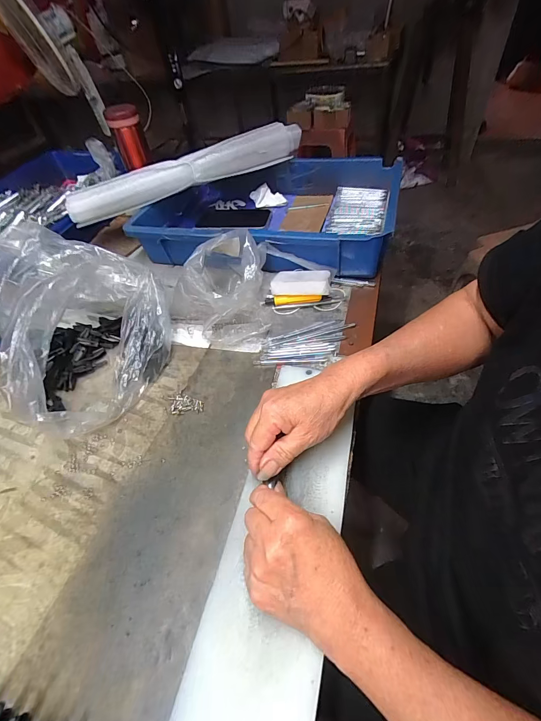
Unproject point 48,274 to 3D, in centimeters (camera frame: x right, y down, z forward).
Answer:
(-27.3, -10.7, 41.5)

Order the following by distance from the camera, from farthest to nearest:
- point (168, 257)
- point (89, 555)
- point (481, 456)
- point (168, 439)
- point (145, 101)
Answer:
point (145, 101) > point (168, 257) > point (168, 439) > point (89, 555) > point (481, 456)

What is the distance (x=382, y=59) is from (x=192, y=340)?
1580mm

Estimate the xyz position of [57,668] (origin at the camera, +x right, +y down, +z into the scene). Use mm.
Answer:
(-161, 233, 260)

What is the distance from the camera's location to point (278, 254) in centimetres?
49.5

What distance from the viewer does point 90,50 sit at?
1.55 m

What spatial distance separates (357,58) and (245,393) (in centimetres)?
160.1

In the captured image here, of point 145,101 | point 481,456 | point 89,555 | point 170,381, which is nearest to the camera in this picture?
point 481,456

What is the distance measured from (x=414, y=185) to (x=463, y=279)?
1.12 metres

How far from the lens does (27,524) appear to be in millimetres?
330

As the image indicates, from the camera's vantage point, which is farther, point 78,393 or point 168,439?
point 78,393

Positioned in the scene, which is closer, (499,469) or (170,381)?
(499,469)

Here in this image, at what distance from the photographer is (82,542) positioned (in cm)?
31.5

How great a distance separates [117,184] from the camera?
1.794 feet

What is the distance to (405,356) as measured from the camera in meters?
0.32

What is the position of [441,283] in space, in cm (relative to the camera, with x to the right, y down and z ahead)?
(69.8, -31.4, 133.6)

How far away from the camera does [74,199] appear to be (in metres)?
0.53

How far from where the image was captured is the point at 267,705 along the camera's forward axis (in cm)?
22.7

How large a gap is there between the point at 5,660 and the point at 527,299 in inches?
18.88

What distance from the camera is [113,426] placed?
1.283 ft

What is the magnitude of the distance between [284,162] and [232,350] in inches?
15.94

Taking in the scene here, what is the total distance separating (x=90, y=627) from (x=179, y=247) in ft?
1.56
